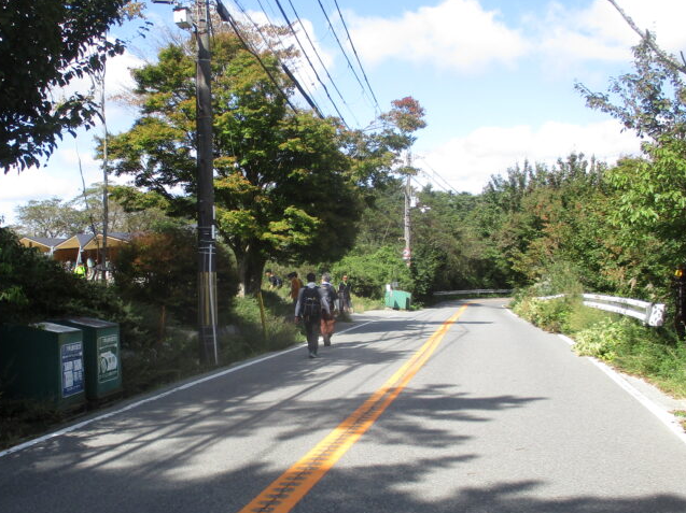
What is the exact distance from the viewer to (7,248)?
27.0 feet

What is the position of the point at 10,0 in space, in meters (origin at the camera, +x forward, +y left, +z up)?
(8.28, 3.57, 2.74)

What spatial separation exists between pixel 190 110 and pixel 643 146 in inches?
501

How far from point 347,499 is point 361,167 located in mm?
19842

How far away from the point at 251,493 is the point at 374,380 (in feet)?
20.3

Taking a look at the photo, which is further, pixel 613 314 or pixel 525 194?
pixel 525 194

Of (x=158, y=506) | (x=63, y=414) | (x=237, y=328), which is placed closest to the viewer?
(x=158, y=506)

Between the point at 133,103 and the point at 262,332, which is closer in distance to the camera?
the point at 262,332

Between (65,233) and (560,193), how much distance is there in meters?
41.8

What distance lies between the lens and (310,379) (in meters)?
11.7

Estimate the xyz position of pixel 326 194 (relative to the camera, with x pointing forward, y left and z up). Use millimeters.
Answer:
(23367, 509, 1839)

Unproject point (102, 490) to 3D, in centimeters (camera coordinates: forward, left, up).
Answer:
(544, 175, -171)

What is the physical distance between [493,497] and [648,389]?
6358 millimetres

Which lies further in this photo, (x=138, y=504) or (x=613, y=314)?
(x=613, y=314)

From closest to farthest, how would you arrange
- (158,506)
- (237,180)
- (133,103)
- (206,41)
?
(158,506)
(206,41)
(237,180)
(133,103)

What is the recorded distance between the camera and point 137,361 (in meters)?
11.5

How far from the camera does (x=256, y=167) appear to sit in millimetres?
22780

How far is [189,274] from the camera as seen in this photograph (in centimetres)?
1624

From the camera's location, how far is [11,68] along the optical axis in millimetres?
8400

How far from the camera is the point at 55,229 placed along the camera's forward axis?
202 ft

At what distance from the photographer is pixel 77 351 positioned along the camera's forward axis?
8.96 m

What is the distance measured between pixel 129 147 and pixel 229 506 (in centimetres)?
1790

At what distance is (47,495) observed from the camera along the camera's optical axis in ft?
17.5
